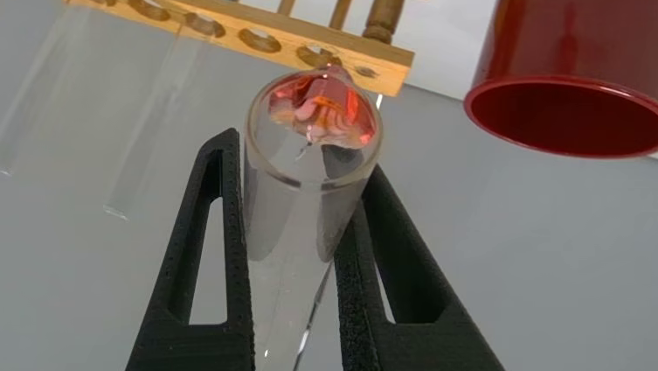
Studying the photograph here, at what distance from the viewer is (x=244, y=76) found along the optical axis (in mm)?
474

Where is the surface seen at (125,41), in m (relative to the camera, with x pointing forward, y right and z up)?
(0.471, -0.178, 0.126)

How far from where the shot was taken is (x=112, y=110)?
461 millimetres

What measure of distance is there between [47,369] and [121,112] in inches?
8.64

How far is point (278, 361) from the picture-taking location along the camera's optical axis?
1.448ft

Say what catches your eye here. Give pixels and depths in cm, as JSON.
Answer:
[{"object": "dark red cup", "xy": [587, 24], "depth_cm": 23.0}]

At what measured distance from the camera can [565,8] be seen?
23.6 centimetres

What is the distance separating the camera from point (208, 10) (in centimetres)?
25.5

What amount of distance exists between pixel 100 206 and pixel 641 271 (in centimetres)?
43.2

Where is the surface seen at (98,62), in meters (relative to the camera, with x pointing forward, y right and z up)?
(0.466, -0.201, 0.108)

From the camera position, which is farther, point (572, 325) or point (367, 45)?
point (572, 325)

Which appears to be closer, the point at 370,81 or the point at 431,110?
the point at 370,81

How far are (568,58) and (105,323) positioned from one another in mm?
376

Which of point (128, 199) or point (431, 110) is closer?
point (128, 199)

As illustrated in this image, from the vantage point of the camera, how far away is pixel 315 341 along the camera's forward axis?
446 millimetres

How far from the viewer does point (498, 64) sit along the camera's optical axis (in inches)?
9.66

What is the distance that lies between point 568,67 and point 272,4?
0.802ft

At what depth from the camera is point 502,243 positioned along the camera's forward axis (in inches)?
18.57
